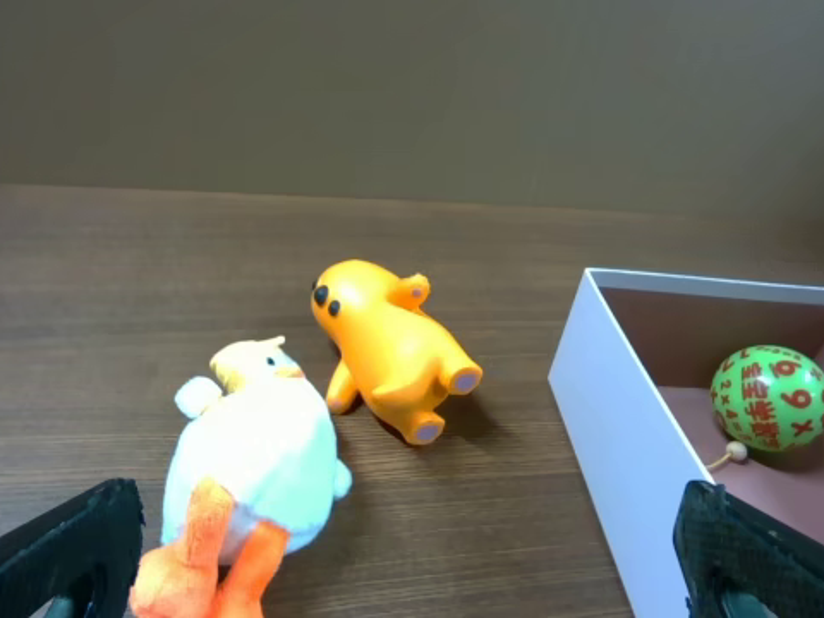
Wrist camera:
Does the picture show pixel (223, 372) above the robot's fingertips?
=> Yes.
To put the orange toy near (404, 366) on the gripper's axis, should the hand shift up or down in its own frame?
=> Down.
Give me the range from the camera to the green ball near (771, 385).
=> 32.4 cm.
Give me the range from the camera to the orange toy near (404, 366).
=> 30.6 cm.
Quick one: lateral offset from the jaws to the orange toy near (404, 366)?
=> Left: 0.4 cm.
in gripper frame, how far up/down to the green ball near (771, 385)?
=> Down: 11.0 cm.
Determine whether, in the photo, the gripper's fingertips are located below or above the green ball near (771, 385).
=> Below.
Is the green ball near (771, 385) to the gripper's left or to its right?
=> Right.
